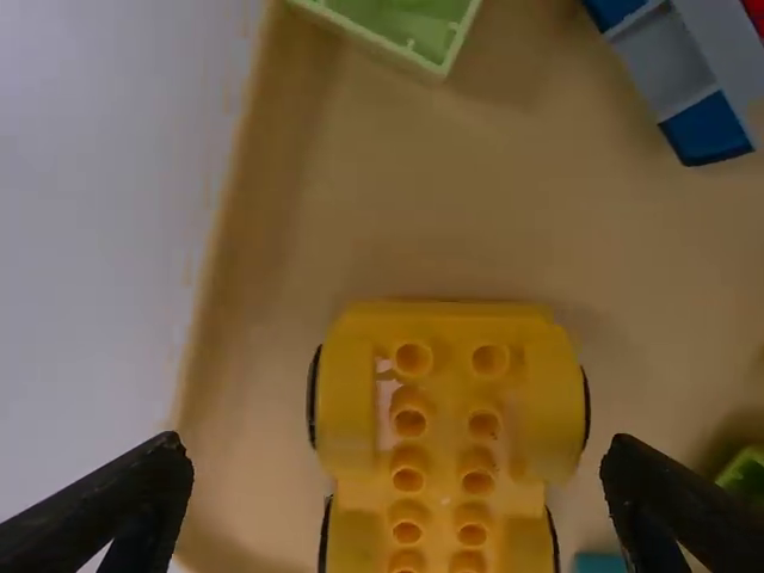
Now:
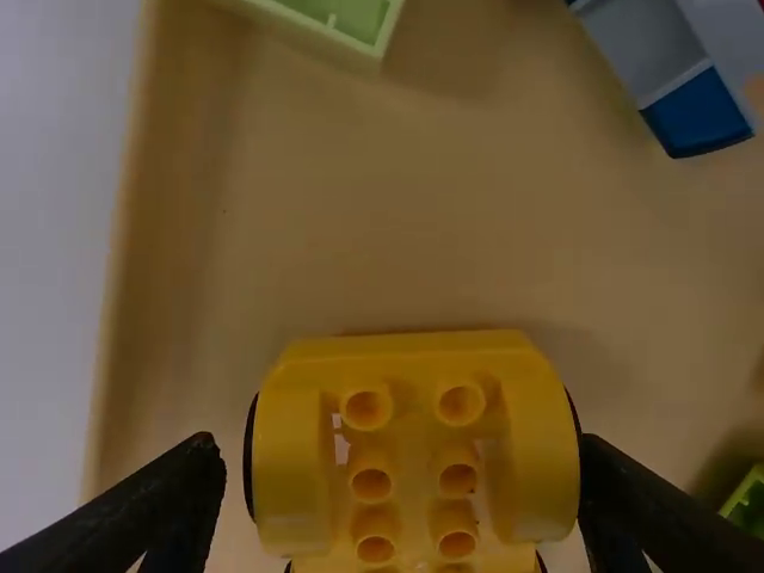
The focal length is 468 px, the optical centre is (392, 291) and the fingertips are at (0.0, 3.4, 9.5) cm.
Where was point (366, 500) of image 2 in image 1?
[405, 436]
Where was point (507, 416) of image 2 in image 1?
[528, 374]
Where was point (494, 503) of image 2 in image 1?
[512, 449]
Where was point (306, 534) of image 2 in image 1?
[353, 462]
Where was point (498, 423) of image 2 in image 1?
[519, 380]
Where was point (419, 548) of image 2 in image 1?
[445, 482]
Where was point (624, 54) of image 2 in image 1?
[647, 76]
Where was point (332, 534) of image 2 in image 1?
[373, 464]
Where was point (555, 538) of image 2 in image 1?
[561, 480]
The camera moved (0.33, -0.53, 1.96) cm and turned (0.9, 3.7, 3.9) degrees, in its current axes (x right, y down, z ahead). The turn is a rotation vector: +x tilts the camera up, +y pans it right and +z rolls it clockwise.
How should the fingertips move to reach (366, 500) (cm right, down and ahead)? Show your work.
In image 1: (405, 436)
Lens distortion: small
Without the rotation = (405, 436) rotated by (-0.9, -3.7, -3.9) degrees = (385, 444)
Parallax in y = 444 - 500 = -56 px
Pixels from centre = 444 - 291 = 153 px
Depth = (focal length * move down - pixels from centre * move ahead) / parallax = (468 * (-0.53) - 153 * 1.96) / (-56) = (-248.04 - 299.88) / (-56) = -547.92 / (-56) = 9.8 cm
Right of the camera = (x - centre x) * depth / focal length = (366 - 392) * 9.8 / 468 = -0.5 cm
Down from the camera = (y - centre y) * depth / focal length = (500 - 291) * 9.8 / 468 = 4.4 cm
From the fingertips = (right, down, depth) - fingertips = (-0.5, 4.4, 9.8) - (0.0, 3.4, 9.5) = (-0.5, 1.0, 0.3) cm
Between the fingers? maybe
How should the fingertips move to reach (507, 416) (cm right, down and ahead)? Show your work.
In image 1: (528, 374)
Lens distortion: small
Without the rotation = (528, 374) rotated by (-0.9, -3.7, -3.9) degrees = (502, 372)
Parallax in y = 372 - 416 = -44 px
Pixels from centre = 372 - 291 = 81 px
Depth = (focal length * move down - pixels from centre * move ahead) / parallax = (468 * (-0.53) - 81 * 1.96) / (-44) = (-248.04 - 158.76) / (-44) = -406.8 / (-44) = 9.2 cm
Right of the camera = (x - centre x) * depth / focal length = (507 - 392) * 9.2 / 468 = 2.3 cm
Down from the camera = (y - centre y) * depth / focal length = (416 - 291) * 9.2 / 468 = 2.5 cm
From the fingertips = (right, down, depth) - fingertips = (2.3, 2.5, 9.2) - (0.0, 3.4, 9.5) = (2.3, -0.9, -0.3) cm
Between the fingers? maybe
